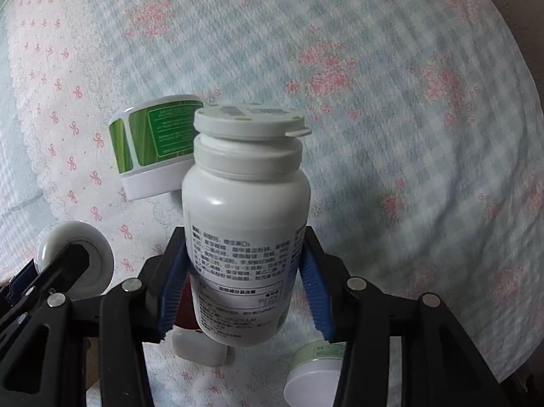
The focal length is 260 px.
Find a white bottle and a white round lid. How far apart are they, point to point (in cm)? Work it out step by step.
White bottle: pixel (246, 188), depth ≈ 8.0 cm
White round lid: pixel (251, 121), depth ≈ 7.6 cm
Offset in the image plane ≈ 2.0 cm
Depth offset = 8.0 - 7.6 = 0.4 cm
Distance = √(offset in the image plane² + depth offset²) = √(2.0² + 0.4²) = 2.0 cm
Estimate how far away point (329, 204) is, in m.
0.18
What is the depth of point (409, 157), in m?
0.16
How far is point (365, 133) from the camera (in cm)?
16.8
